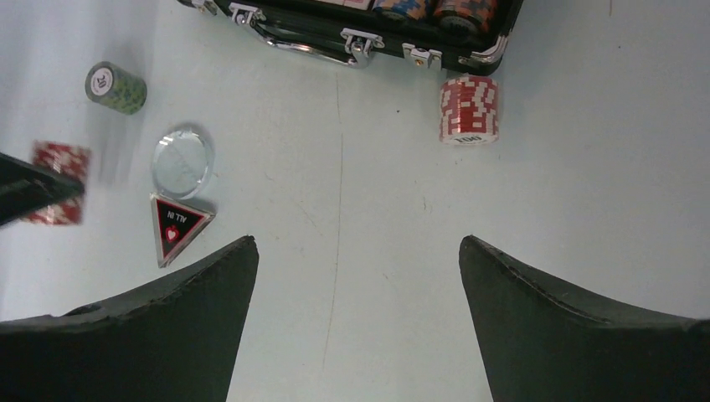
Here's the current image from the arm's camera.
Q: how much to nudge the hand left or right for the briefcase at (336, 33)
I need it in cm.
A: 1.6 centimetres left
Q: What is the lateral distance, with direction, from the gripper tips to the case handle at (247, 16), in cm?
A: 8.8 centimetres left
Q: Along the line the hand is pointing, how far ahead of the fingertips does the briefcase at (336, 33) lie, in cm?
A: around 18.9 centimetres
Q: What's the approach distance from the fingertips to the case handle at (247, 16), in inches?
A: around 8.5 inches
